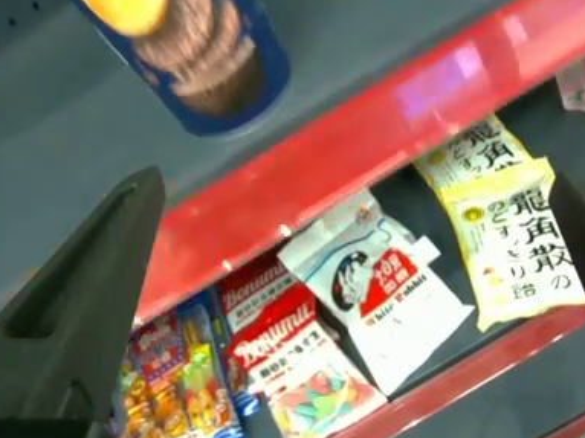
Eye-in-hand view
Prompt: Is the point at (349, 307) nearer to the camera than the point at (312, 9), or the other way round?
Response: the point at (312, 9)

Prompt: The point at (113, 132) from the point at (349, 307), distance? No need to be exact.
Response: 373 millimetres

Prompt: Quick one: depth of the point at (465, 144)? No need to be exact.
Response: 657 millimetres

Prompt: What's the distance from my viewpoint to the point at (113, 132)? No need to be exact.
Response: 293 millimetres

Prompt: The point at (356, 16) to the point at (304, 95), how far? No need to be exact.
Response: 56 millimetres

